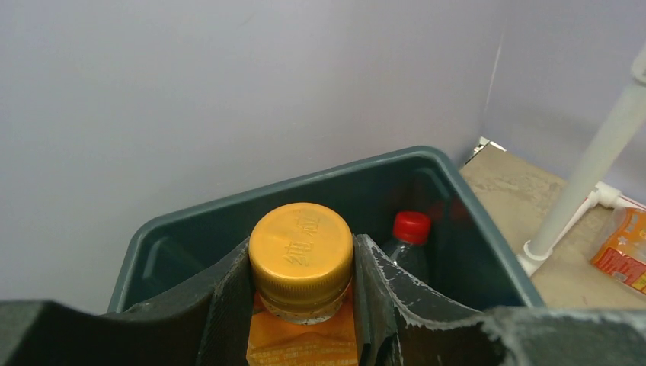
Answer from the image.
[request] Is it point (116, 19) or point (628, 66) that's farther from the camera?
[reply] point (628, 66)
[request] Is it point (341, 306) or point (330, 207) that's farther from the camera?
[reply] point (330, 207)
[request] Is it point (443, 45) or point (123, 22) that's farther from the camera?
[reply] point (443, 45)
[request] Camera-to-point (236, 113) range? Report lengths in centimetres.
[reply] 32.4
[request] What's the as-the-crow-flies distance from point (443, 45) to point (116, 19)? Report lengths in centimetres.
[reply] 39.7
